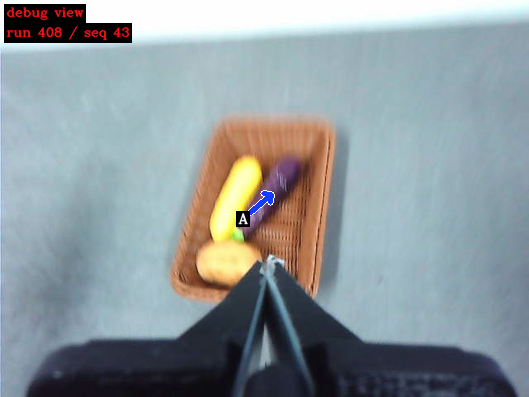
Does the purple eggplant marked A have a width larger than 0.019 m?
Yes
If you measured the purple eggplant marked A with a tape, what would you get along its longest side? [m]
0.142
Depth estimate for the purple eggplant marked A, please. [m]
0.534
